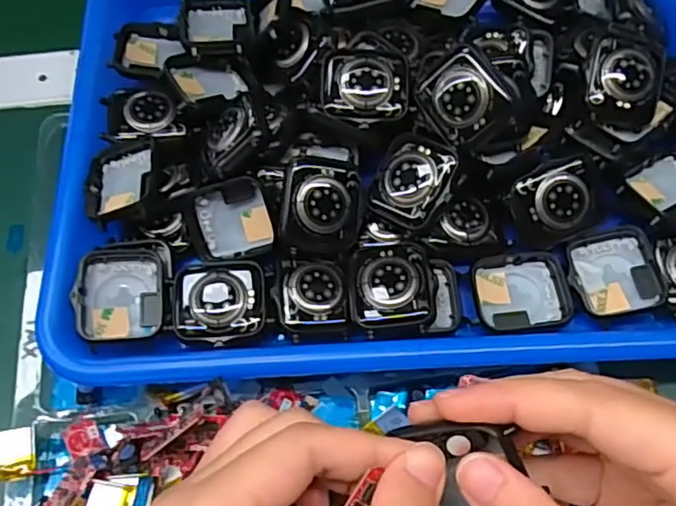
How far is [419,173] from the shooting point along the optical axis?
273mm

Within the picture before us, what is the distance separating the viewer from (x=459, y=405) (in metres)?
0.173

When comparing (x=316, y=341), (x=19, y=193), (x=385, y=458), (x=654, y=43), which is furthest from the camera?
(x=19, y=193)

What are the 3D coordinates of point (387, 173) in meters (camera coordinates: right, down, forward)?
(0.023, -0.036, 0.281)

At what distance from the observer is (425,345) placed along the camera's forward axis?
0.895ft

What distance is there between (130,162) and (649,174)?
0.251m

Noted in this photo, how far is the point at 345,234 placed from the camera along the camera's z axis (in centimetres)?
27.8

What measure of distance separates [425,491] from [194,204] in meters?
0.176

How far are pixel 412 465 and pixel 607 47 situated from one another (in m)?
0.224

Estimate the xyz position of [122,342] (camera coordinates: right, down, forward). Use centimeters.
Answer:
(-9.4, 3.9, 26.7)

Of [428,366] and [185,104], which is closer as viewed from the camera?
[428,366]

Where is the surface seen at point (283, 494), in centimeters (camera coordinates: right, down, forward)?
(-1.5, 6.6, 16.4)

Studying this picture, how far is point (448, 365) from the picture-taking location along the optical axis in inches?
10.77

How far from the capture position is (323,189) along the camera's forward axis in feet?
0.896

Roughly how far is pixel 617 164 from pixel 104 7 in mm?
276

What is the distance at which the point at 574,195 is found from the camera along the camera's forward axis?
275mm

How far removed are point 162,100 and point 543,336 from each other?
21.4cm

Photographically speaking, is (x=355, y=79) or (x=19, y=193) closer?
(x=355, y=79)

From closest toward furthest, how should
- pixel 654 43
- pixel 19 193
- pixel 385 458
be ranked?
pixel 385 458
pixel 654 43
pixel 19 193

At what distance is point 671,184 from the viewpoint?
29.3 cm

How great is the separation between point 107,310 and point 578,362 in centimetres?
21.1

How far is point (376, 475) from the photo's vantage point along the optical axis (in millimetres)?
173
